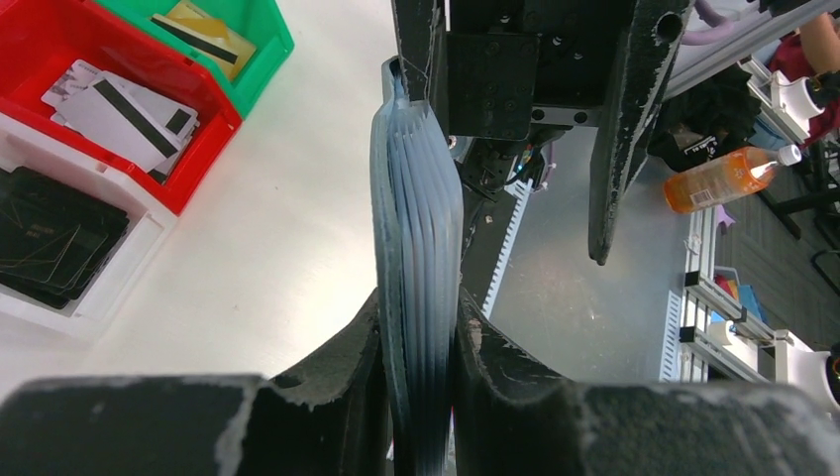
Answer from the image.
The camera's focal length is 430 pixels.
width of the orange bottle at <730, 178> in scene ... 3 in
